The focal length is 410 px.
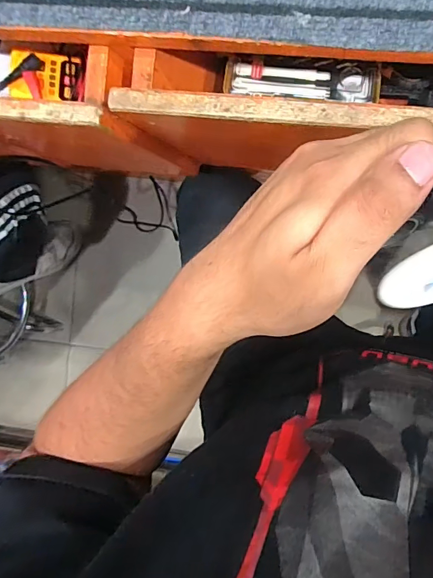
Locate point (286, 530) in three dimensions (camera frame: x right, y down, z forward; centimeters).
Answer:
(4.2, 12.6, 22.3)

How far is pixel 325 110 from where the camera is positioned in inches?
10.74

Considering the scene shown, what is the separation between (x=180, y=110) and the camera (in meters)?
0.311

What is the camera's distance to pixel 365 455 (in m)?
0.268

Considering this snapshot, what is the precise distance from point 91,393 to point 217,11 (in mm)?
275

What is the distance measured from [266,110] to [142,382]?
0.200 metres

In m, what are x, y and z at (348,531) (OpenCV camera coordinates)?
(0.081, 0.139, 0.235)

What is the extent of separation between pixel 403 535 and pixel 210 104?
1.027ft

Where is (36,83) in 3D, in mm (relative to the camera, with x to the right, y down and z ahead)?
(-164, -206, 440)

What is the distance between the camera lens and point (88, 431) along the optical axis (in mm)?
294

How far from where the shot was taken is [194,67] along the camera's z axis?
1.278 feet

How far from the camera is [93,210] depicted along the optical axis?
1190 millimetres

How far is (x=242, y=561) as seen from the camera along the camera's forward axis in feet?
0.723

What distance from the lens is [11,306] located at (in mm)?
1328

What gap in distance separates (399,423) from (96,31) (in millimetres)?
377

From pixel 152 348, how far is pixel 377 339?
1.119 feet

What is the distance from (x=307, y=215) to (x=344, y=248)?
0.018 metres

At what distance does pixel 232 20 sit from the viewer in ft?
0.940
